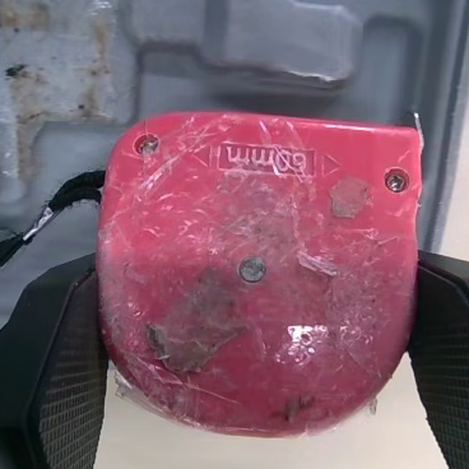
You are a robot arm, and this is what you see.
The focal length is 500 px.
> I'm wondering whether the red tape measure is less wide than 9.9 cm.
Yes.
